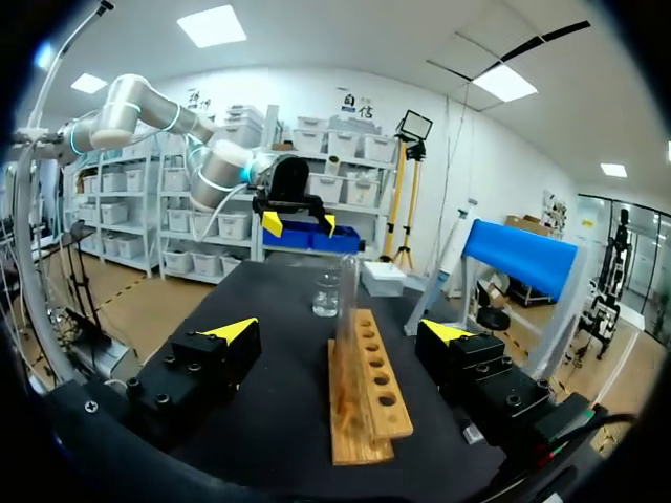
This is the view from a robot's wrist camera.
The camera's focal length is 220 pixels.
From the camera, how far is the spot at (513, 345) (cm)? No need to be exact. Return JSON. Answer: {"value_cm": 144}
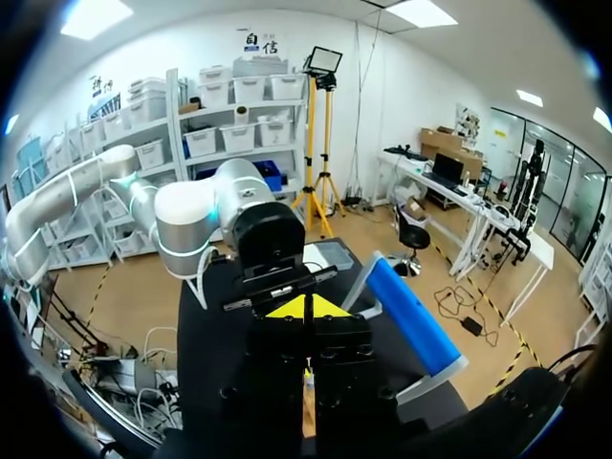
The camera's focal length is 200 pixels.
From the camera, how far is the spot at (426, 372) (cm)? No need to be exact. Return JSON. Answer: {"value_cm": 37}
